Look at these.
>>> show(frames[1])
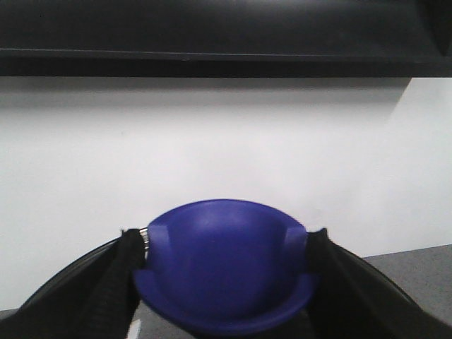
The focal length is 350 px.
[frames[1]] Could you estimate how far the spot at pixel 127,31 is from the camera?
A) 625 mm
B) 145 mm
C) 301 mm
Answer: C
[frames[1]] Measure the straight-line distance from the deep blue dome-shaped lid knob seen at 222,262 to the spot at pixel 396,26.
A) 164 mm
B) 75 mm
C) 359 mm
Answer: C
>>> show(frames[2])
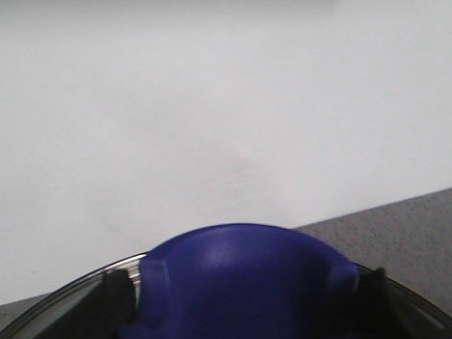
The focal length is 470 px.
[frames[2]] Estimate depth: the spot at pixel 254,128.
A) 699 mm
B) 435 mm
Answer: B
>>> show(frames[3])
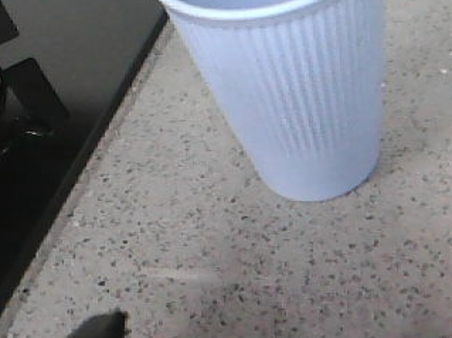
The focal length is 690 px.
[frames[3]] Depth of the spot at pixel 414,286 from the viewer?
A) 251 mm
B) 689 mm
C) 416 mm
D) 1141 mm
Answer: A
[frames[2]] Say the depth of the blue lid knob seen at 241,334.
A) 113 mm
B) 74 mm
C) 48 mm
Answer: A
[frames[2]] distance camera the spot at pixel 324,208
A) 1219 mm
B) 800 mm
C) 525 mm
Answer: C
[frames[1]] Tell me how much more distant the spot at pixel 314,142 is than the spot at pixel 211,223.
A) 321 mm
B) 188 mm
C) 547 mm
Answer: A
